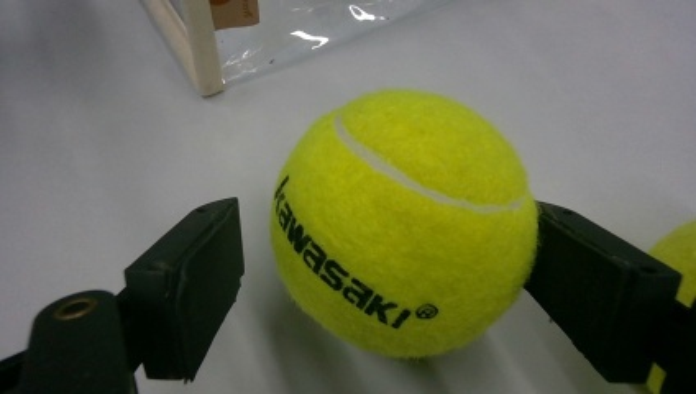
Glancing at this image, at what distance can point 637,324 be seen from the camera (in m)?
0.06

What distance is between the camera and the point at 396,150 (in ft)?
0.23

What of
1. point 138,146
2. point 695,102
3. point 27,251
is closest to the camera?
point 27,251

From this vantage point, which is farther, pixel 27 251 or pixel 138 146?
pixel 138 146

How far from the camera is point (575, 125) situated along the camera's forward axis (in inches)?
6.14

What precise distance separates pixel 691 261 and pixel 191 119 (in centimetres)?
17.1

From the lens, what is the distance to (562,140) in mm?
152

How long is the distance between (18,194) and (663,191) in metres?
0.25

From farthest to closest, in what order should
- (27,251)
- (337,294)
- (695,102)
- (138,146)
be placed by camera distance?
(695,102) > (138,146) > (27,251) > (337,294)

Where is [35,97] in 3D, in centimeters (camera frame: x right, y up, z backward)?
(-13.2, 4.2, -14.9)

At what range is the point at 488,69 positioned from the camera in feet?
0.55

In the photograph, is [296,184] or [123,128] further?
[123,128]

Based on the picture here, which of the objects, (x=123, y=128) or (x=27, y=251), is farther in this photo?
(x=123, y=128)

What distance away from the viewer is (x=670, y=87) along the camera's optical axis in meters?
0.17

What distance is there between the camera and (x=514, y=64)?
17.1cm

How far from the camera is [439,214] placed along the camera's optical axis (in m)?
0.06

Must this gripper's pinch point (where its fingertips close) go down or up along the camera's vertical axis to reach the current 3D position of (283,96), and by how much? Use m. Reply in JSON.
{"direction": "up", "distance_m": 0.050}

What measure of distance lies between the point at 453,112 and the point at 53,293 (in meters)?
0.13

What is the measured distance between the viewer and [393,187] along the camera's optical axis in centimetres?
6.6

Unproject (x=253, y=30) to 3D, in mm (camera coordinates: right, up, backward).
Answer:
(-46, 81, -173)

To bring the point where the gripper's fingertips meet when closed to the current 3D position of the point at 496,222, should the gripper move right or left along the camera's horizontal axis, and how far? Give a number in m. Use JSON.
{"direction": "right", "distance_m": 0.019}

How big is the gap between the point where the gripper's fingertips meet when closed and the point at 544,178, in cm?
7.8

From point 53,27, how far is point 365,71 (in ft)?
0.49

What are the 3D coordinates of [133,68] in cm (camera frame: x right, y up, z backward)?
(-9.6, 5.8, -15.9)

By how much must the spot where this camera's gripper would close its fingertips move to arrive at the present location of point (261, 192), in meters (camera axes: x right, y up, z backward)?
(-0.041, 0.008, -0.022)

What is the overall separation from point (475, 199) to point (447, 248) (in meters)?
0.01
